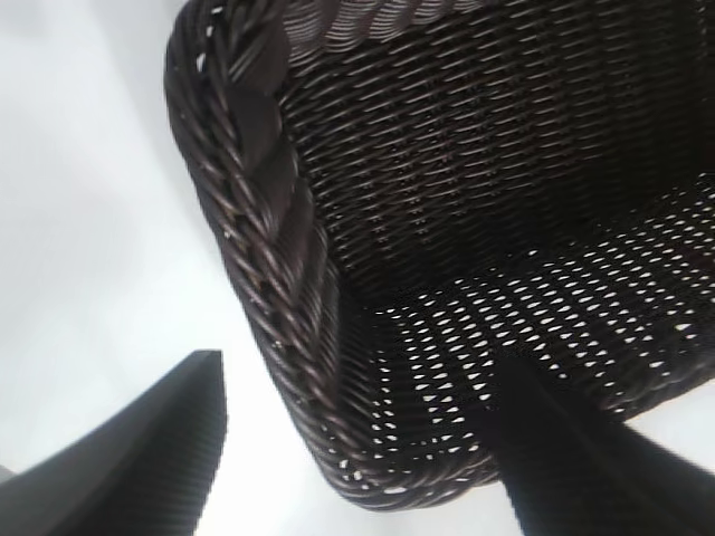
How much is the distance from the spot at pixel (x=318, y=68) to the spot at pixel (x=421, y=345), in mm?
132 mm

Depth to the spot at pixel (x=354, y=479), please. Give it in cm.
19.9 cm

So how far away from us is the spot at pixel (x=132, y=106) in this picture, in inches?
9.5 in

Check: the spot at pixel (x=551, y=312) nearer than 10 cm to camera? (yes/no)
no

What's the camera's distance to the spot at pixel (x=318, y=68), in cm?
25.0 cm

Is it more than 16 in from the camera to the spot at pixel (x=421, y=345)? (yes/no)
no

